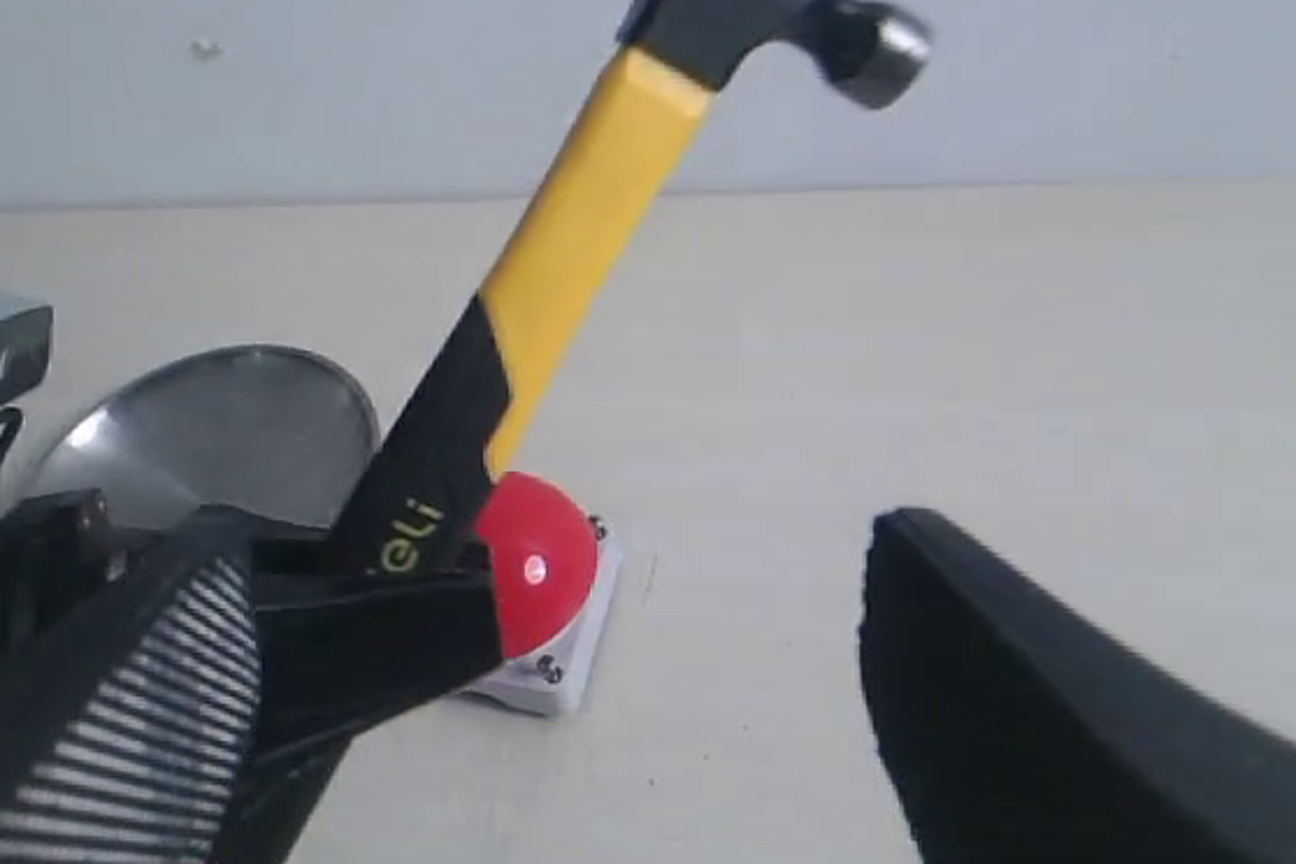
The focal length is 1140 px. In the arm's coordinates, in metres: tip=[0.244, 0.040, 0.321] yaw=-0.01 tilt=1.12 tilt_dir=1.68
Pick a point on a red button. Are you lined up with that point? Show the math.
Red button: pixel (537, 567)
Spot straight below the gripper: below the picture
Gap right in the picture ≈ -0.071 m
Gap up in the picture ≈ 0.181 m
Picture right, in the arm's axes = (cos(yaw), sin(yaw)) = (cos(-0.01), sin(-0.01)) = (1.000, -0.010)
Picture up, in the arm's axes = (-sin(yaw), cos(yaw)) = (0.010, 1.000)
Move = gap right × picture right + gap up × picture up = -0.071 × (1.000, -0.010) + 0.181 × (0.010, 1.000) = (-0.069, 0.182) m
New position = tip + move = (0.244, 0.040) + (-0.069, 0.182) = (0.175, 0.222) m
Length of the move = √((-0.069)² + 0.182²) = 0.195 m
Lined up (within 0.02 m)? 0.195 ≥ 0.02, so no
